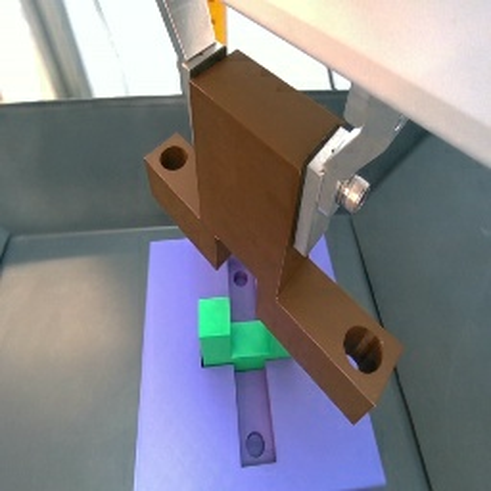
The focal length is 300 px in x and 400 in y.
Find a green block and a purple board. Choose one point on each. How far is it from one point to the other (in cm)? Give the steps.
Green block: at (213, 315), depth ≈ 28.5 cm
Purple board: at (188, 434), depth ≈ 28.6 cm
Gap across the image ≈ 9.0 cm
Depth gap = 28.6 - 28.5 = 0.1 cm
Total distance = √(gap across the image² + depth gap²) = √(9.0² + 0.1²) = 9.0 cm
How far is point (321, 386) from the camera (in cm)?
16.7
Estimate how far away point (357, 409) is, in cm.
15.0
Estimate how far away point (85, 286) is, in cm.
41.7
